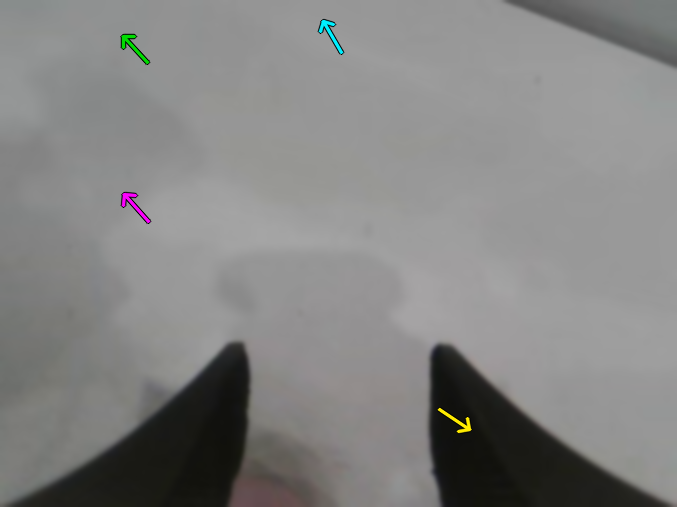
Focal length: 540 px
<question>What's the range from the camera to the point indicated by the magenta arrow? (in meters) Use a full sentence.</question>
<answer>From the lens, the point indicated by the magenta arrow is about 0.245 m away.</answer>
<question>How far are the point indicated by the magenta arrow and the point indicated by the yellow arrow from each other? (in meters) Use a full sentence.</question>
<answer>A string stretched from the point indicated by the magenta arrow to the point indicated by the yellow arrow would measure 0.201 m.</answer>
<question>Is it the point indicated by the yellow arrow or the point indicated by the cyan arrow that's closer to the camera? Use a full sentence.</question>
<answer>The point indicated by the yellow arrow and the point indicated by the cyan arrow differ in depth, and the closer of them is the point indicated by the yellow arrow.</answer>
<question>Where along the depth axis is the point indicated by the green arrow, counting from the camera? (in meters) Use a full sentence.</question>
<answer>The distance from the camera to the point indicated by the green arrow is 0.260 m.</answer>
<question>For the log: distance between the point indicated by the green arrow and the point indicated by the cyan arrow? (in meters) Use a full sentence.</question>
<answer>Going straight from the point indicated by the green arrow to the point indicated by the cyan arrow covers 0.095 m.</answer>
